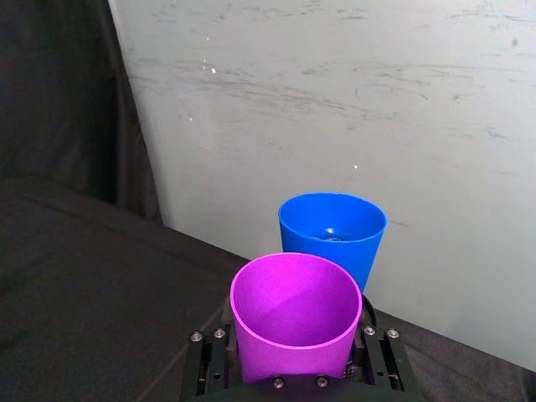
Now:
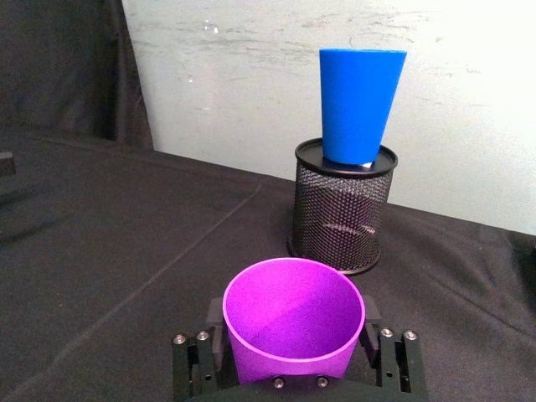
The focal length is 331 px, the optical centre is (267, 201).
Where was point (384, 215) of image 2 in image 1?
hidden
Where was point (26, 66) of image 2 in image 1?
[20, 117]
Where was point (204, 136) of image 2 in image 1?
[206, 175]
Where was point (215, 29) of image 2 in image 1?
[213, 70]
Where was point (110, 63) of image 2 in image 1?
[108, 102]
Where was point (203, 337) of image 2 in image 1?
on the gripper
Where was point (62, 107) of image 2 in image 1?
[59, 153]
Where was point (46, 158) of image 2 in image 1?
[29, 230]
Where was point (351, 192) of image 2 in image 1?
hidden
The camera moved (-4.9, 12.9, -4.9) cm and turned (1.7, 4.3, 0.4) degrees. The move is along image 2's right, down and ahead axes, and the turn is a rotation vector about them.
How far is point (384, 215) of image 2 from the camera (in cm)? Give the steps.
Same point in image 1: hidden, so can't triangulate
Estimated depth: about 37.3 cm
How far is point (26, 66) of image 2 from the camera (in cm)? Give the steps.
Same point in image 1: (20, 117)
Lens distortion: small
Without the rotation = (20, 117) rotated by (-1.7, -4.3, -0.4) degrees = (-20, 124)
Parallax in y = 124 - 66 = 58 px
Pixels from centre = 124 - 201 = -77 px
Depth = (focal length * move down - pixels from centre * move ahead) / parallax = (331 * 12.9 - (-77) * (-4.9)) / 58 = (4269.9 - 377.3) / 58 = 3892.6 / 58 = 67.1 cm
